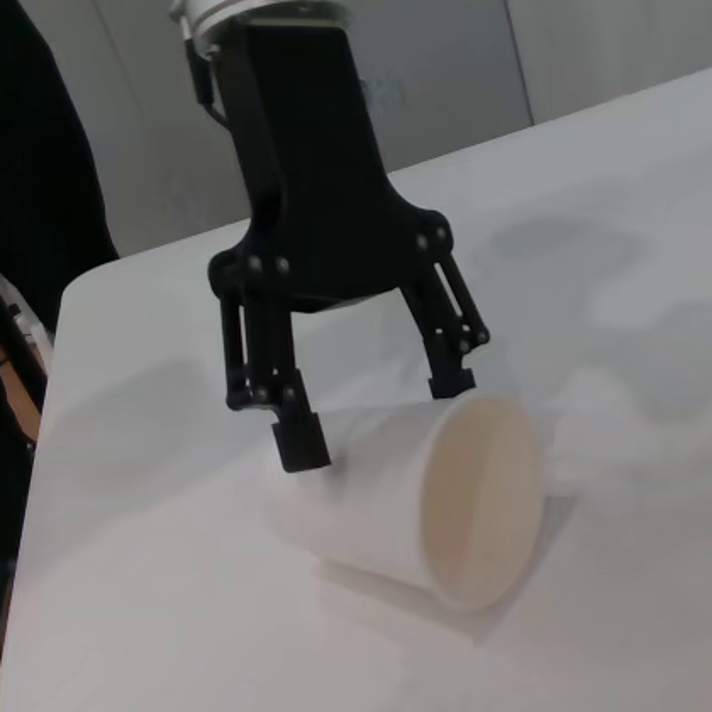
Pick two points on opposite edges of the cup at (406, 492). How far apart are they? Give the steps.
Physical span ≈ 6.1 cm
Edges: (375, 573), (442, 401)
Apparent span = √((442 − 375)² + (573 − 401)²) = 185 px
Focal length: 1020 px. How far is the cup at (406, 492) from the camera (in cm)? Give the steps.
Depth = focal length × physical span / apparent span = 1020 × 6.1 / 185 = 33.6 cm
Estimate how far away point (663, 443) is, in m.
0.415
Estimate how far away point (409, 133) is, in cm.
192.1
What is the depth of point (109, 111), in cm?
179.9
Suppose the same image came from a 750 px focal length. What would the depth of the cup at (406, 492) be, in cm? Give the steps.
Depth = focal length × physical span / apparent span = 750 × 6.1 / 185 = 24.7 cm
